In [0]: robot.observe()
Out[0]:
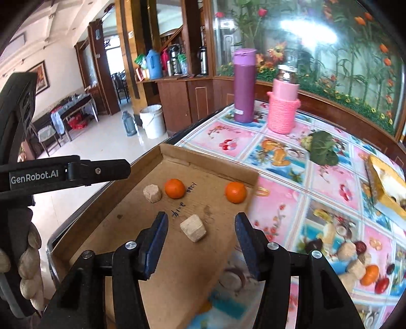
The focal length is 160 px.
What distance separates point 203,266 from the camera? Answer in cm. approximately 16.6 centimetres
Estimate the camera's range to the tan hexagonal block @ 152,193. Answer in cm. approximately 23.7 centimetres
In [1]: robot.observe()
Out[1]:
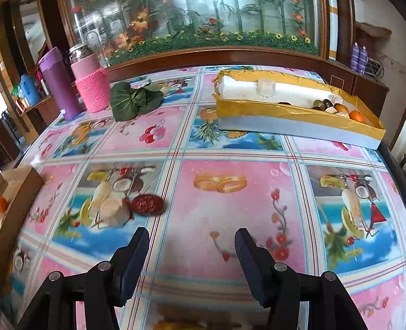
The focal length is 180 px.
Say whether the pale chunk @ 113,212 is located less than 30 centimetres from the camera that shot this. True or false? true
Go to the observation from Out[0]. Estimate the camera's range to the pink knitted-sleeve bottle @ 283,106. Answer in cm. approximately 32.0 centimetres
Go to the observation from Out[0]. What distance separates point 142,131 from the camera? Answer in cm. approximately 211.6 centimetres
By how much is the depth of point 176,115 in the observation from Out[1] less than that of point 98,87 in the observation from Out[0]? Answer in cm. 228.3 centimetres
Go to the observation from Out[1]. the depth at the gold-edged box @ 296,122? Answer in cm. approximately 20.9 centimetres
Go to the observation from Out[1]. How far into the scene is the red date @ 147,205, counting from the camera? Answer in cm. approximately 15.2 centimetres
